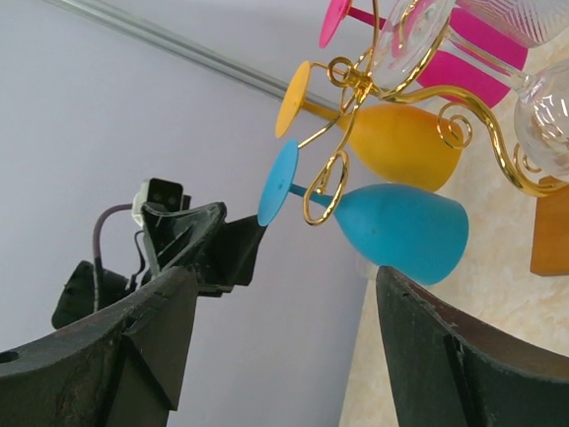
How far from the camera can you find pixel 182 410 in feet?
2.53

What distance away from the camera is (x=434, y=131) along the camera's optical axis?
39.1cm

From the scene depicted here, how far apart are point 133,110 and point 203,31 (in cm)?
21.4

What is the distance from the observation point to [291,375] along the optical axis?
84.7cm

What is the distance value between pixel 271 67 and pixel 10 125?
20.23 inches

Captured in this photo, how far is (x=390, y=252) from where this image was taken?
35.7 centimetres

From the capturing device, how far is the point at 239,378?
2.674 ft

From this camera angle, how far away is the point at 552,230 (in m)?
0.47

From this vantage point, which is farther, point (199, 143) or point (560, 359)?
point (199, 143)

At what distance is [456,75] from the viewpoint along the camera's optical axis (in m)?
0.37

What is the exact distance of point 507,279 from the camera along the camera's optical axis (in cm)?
53.5

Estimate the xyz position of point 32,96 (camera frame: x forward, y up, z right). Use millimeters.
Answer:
(803, 220, -472)

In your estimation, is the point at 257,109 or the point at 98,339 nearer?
the point at 98,339

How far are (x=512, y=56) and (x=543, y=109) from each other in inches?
6.50

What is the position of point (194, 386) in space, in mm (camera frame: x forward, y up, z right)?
(787, -318, -165)

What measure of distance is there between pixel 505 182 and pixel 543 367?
600mm

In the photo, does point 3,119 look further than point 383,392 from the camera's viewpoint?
Yes

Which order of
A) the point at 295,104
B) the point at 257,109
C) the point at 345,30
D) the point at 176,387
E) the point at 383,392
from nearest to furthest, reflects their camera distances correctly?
the point at 176,387 → the point at 295,104 → the point at 383,392 → the point at 345,30 → the point at 257,109

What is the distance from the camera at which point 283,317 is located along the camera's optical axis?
0.87 metres

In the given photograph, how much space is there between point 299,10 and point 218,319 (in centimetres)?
58.7

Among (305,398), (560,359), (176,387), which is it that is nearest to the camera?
(560,359)

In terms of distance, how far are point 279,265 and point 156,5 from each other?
56.7cm

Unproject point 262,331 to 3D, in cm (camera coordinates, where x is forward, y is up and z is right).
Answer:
(84.8, -23.5, -4.3)
